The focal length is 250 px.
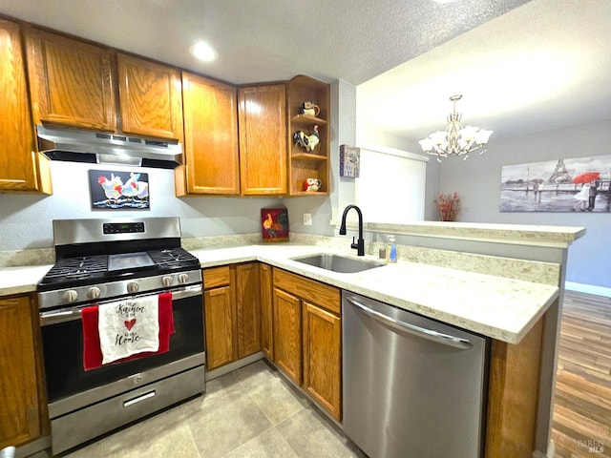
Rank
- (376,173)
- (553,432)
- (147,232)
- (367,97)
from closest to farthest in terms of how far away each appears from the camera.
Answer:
(553,432) → (147,232) → (367,97) → (376,173)

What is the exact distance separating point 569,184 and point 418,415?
466 centimetres

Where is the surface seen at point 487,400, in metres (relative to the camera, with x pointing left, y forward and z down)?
(-0.60, 0.83, 0.56)

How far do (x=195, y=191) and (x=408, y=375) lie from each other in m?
1.81

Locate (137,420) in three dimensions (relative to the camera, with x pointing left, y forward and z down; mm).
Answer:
(1003, 1519, 1146)

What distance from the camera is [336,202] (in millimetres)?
2148

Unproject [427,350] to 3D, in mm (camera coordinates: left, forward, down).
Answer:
(-448, 933, 448)

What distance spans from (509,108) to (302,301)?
3.53 metres

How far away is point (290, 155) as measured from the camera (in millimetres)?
2100

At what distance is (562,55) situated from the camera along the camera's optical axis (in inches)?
80.0

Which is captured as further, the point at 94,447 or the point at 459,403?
the point at 94,447

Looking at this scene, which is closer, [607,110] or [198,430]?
[198,430]

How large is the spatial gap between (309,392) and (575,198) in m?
4.72

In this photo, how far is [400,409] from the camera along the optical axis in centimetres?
104

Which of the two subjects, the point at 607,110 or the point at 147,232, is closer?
the point at 147,232

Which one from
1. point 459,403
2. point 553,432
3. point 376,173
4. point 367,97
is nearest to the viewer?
point 459,403

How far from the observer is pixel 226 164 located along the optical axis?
2100 millimetres

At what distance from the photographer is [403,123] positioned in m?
3.76

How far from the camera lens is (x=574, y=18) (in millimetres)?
1632

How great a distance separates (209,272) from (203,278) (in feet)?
0.17

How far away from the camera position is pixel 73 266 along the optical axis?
1.50 meters

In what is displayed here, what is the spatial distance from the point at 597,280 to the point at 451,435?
4.63m

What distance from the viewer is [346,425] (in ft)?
4.33
